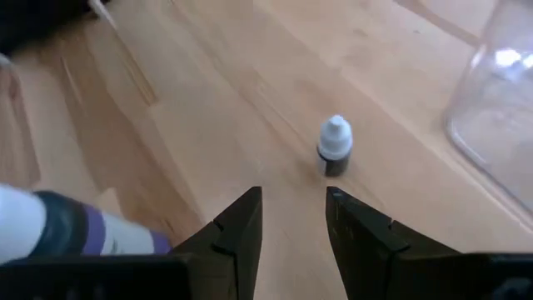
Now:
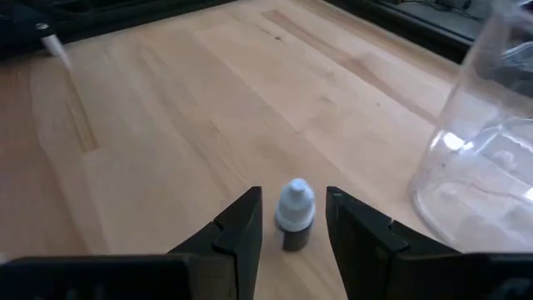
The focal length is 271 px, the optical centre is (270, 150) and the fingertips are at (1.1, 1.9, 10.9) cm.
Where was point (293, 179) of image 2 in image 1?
[333, 116]
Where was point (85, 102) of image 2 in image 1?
[137, 59]
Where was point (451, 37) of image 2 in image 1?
out of view
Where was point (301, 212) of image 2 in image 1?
[340, 144]
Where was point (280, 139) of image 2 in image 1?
[318, 79]
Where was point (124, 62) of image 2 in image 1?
[162, 15]
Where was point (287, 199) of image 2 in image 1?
[327, 133]
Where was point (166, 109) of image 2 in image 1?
[210, 60]
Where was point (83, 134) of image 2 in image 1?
[143, 88]
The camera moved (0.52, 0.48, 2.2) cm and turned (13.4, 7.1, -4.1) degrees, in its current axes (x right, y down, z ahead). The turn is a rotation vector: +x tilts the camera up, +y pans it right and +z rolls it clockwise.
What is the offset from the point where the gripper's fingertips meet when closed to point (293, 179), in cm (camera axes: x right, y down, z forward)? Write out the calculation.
Match in image 1: (333, 116)
Lens distortion: small
Without the rotation = (333, 116) rotated by (-13.4, -7.1, 4.1) degrees = (298, 183)
Parallax in x = 298 - 293 = 5 px, too small to triangulate
Depth by eye ~ 11.1 cm
Right of the camera = (x - centre x) * depth / focal length = (293 - 270) * 11.1 / 271 = 0.9 cm
Down from the camera = (y - centre y) * depth / focal length = (179 - 150) * 11.1 / 271 = 1.2 cm
From the fingertips = (right, down, depth) - fingertips = (0.9, 1.2, 11.1) - (1.1, 1.9, 10.9) = (-0.2, -0.7, 0.2) cm
Between the fingers? yes
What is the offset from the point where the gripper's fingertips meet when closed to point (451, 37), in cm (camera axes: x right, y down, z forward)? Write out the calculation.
Match in image 1: out of view, so can't triangulate
Depth by eye ~ 26.2 cm
Right of the camera ~ 17.8 cm
Down from the camera ~ -11.1 cm
From the fingertips = (right, down, depth) - fingertips = (17.8, -11.1, 26.2) - (1.1, 1.9, 10.9) = (16.7, -13.0, 15.3) cm
Between the fingers? no
